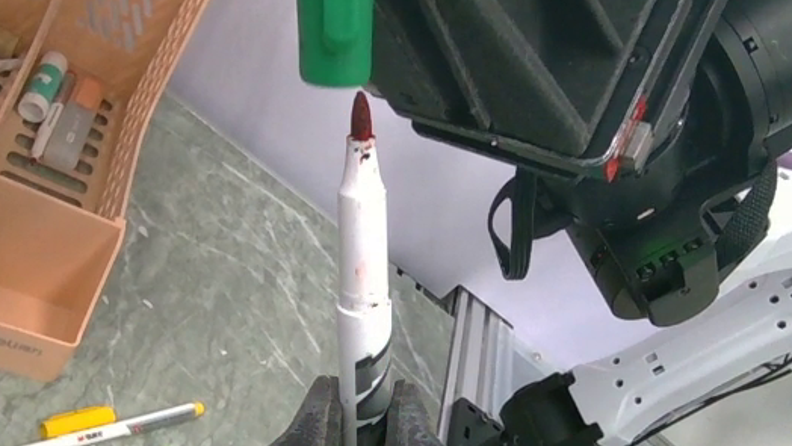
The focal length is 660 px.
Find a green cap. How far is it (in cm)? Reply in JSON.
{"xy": [343, 49], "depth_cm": 9.3}
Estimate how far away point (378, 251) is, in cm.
11.2
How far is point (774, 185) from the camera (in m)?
0.282
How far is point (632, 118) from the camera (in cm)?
14.5
